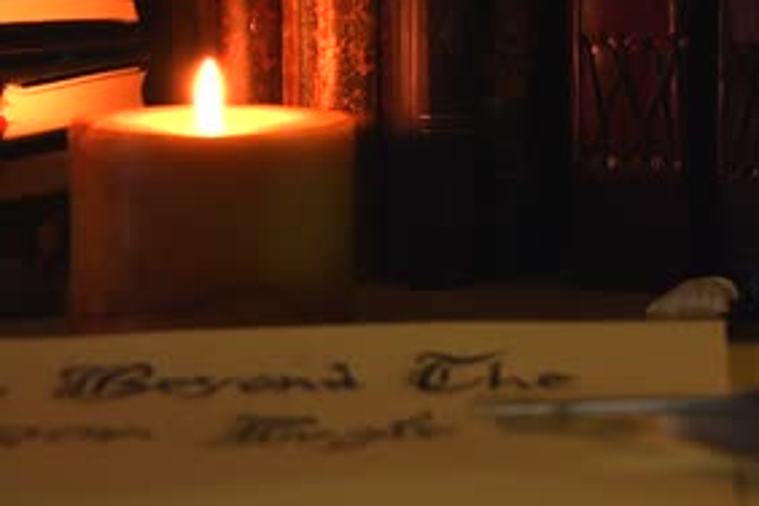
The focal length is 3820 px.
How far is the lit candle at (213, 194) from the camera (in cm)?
98.6
